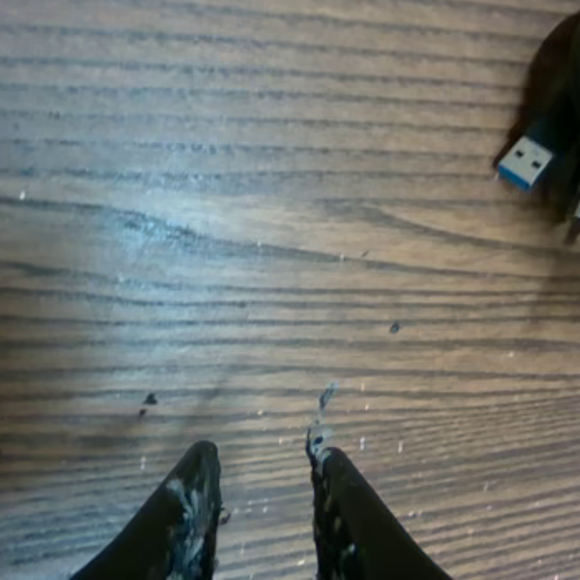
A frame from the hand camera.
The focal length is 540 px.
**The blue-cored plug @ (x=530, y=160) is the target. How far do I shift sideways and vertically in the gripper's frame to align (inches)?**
3.1 right; 1.3 up

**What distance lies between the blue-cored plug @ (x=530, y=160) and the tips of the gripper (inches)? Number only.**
5.0

